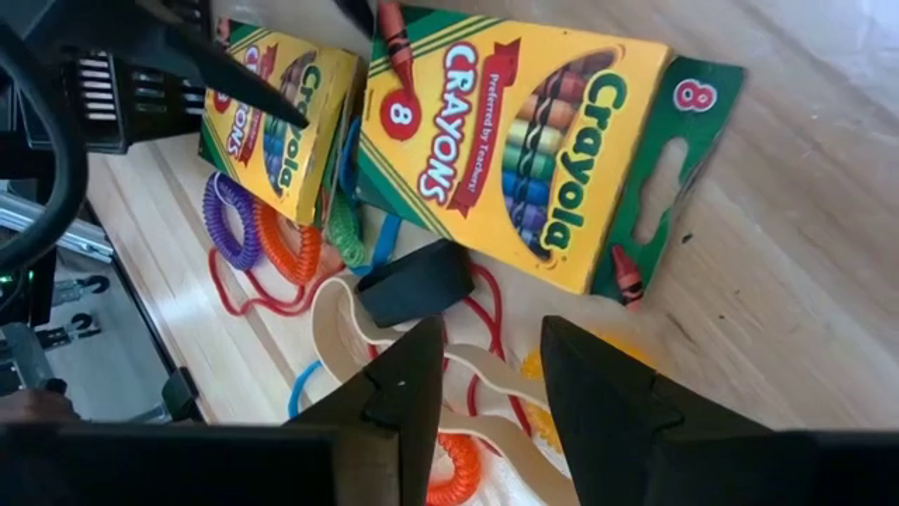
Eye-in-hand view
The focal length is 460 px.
Input: Compare the depth of the orange coil near column 298, row 266 and the purple coil near column 242, row 255. Which is farther?
Output: The purple coil, it's more distant.
Input: Can you tell how far the crayon box near column 523, row 113 is from the camera?
Output: Its depth is about 13.4 cm.
Input: I'm curious how long the crayon box near column 523, row 113 is.
Output: Estimated 11.1 cm.
Input: What is the true 3D distance from the crayon box near column 523, row 113 to the orange coil near column 298, row 266?
Output: 13.7 cm
Input: Determine the physical width of the crayon box near column 523, row 113.
Output: Just about 6.9 cm.
